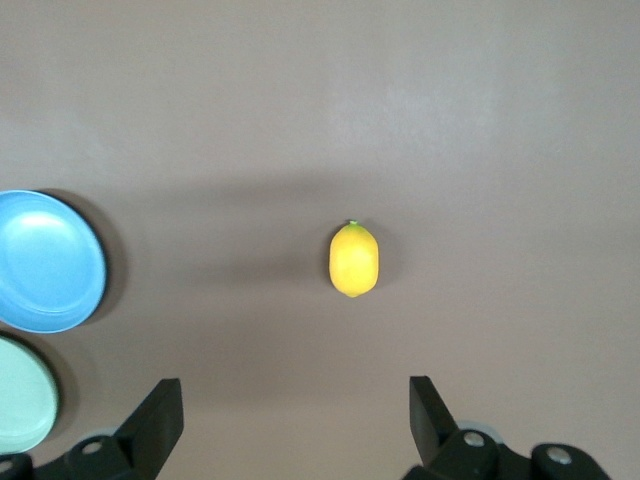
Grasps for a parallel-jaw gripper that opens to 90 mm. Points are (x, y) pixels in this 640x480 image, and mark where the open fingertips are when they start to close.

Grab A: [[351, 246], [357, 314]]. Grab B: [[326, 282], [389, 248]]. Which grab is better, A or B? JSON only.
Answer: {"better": "B", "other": "finger_hits_object"}

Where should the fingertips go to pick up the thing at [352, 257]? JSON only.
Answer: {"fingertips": [[322, 258], [385, 258]]}

